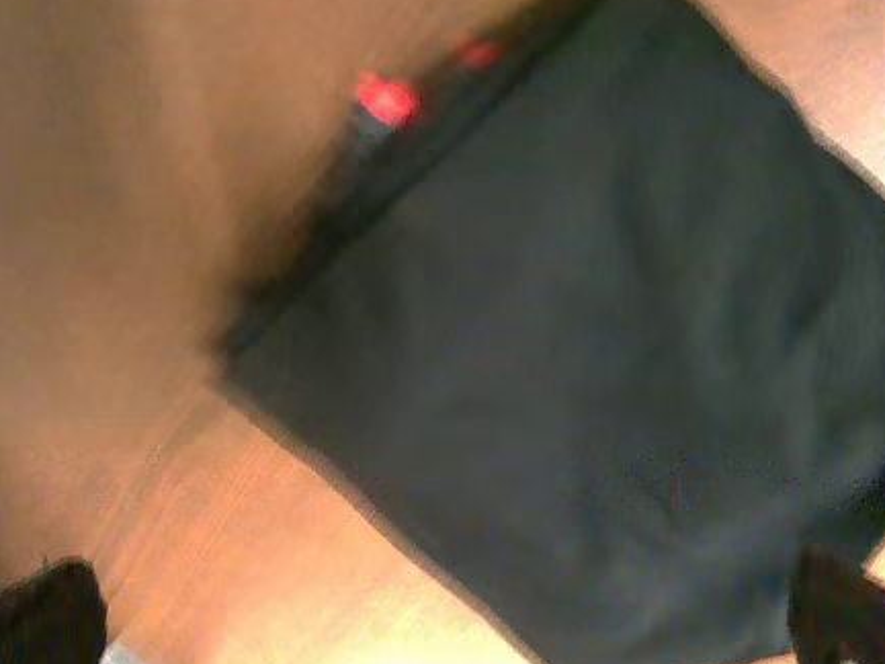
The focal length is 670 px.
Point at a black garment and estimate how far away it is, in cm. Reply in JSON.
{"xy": [617, 343], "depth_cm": 24.6}
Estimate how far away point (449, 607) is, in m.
0.31
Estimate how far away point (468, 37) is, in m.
0.23
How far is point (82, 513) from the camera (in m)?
0.35
